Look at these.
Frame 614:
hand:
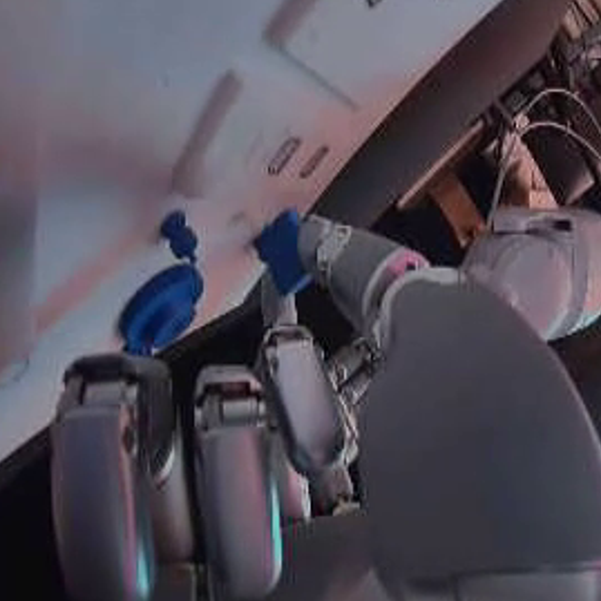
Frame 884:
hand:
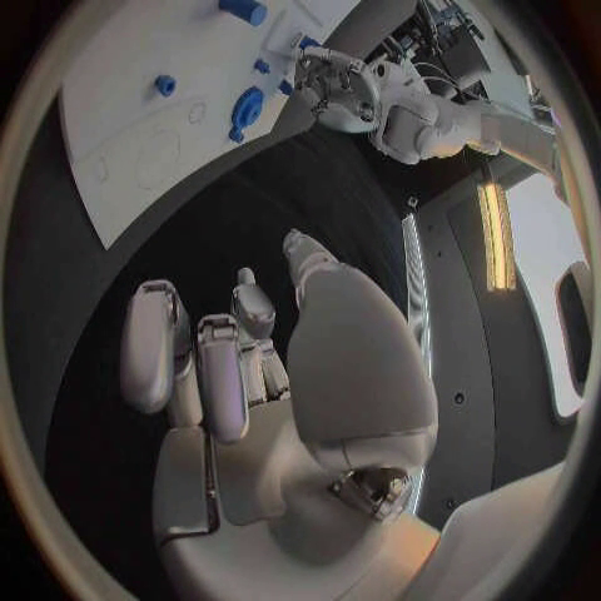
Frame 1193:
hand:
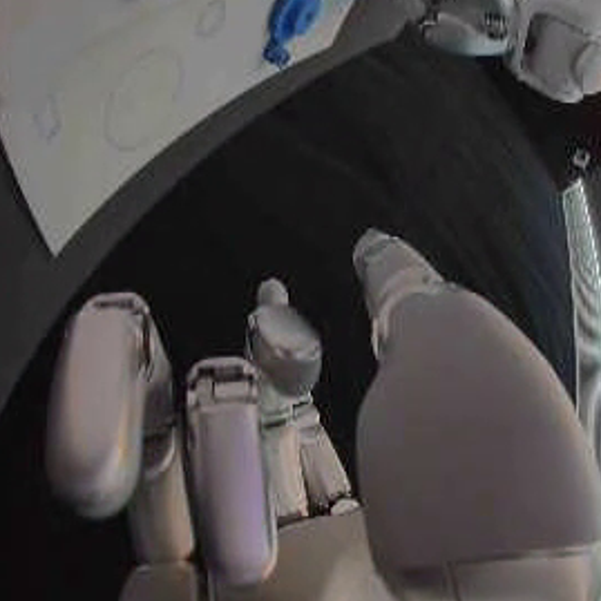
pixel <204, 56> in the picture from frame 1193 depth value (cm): 21
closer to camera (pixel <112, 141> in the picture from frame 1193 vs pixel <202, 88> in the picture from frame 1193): pixel <112, 141> in the picture from frame 1193
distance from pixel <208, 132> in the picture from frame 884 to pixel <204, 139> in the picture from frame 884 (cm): 1
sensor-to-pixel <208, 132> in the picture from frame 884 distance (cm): 17
